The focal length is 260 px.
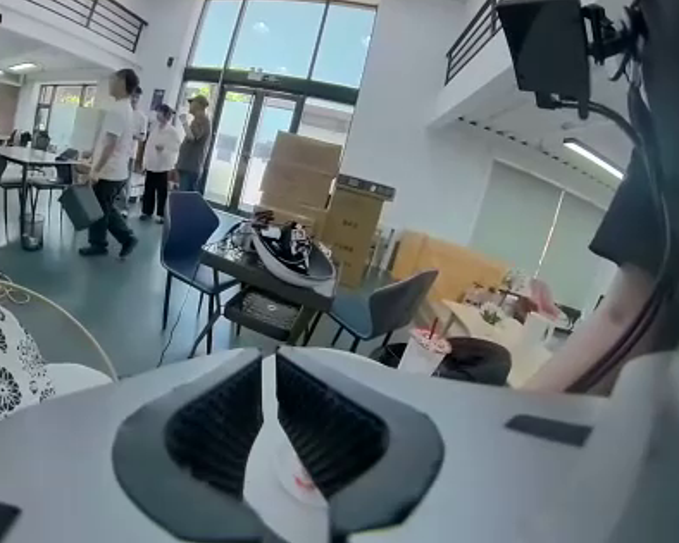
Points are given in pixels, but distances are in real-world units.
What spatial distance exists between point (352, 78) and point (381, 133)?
1.062 meters

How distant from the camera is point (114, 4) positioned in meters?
1.840

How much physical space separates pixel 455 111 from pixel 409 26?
5.686 ft

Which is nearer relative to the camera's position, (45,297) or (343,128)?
(45,297)

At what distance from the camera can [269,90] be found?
11.720 ft

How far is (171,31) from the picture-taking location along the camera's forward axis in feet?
9.361

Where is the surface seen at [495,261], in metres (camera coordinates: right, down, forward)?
(2.479, -0.086, 4.087)

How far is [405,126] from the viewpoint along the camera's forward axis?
3613 mm

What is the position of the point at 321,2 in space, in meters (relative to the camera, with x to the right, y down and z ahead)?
(0.008, -4.485, 3.013)

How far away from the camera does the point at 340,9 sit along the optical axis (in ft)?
10.042

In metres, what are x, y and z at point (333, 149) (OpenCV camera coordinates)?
(-0.021, -1.300, 2.608)

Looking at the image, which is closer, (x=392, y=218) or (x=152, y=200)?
(x=152, y=200)

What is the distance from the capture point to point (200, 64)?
3330 millimetres

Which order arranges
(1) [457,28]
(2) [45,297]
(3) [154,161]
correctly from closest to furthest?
(2) [45,297], (3) [154,161], (1) [457,28]

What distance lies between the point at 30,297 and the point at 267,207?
2.536 meters

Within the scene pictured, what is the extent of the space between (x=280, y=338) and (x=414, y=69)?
419.4 centimetres

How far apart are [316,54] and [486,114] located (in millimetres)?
2791

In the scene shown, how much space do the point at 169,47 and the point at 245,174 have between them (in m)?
3.042

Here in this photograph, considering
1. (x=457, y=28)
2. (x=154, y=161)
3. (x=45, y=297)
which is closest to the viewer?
(x=45, y=297)

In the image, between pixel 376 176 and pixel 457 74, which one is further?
pixel 376 176

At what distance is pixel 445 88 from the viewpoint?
3.123 metres

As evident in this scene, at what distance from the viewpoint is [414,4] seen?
289.2cm

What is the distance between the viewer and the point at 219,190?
418.6cm
